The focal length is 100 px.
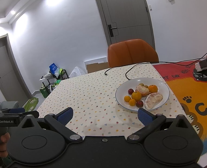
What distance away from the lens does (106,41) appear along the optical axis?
1.741 m

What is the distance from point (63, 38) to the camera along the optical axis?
1.756 meters

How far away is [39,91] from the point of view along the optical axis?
245.9 cm

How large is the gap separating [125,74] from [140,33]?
1436mm

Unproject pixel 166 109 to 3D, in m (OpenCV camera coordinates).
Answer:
(0.214, 0.087, 0.289)

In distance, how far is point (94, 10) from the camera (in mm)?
1463

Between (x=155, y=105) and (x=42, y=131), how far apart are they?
1.129ft

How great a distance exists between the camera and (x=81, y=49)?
1.851 m

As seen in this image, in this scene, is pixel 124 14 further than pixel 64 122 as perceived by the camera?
Yes

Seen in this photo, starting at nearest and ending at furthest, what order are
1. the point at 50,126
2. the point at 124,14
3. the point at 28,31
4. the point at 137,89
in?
the point at 50,126
the point at 137,89
the point at 124,14
the point at 28,31

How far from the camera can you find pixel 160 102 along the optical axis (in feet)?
1.033

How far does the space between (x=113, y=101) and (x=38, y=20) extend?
235.6 cm

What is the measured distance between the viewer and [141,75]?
1.770 feet

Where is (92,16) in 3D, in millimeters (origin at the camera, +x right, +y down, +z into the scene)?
(-196, -1218, 1519)

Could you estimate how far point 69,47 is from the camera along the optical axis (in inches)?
72.52

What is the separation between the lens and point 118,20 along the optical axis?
4.982ft

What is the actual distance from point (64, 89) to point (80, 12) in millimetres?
1616

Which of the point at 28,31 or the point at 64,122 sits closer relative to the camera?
the point at 64,122

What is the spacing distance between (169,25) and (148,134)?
141.5cm

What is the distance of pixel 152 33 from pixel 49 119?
2.000 metres

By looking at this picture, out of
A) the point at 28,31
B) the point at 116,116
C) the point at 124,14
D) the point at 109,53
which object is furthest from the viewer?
the point at 28,31

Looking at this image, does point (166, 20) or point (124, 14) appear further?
point (124, 14)

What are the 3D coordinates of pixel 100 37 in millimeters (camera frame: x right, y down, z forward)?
(-53, -851, 1708)
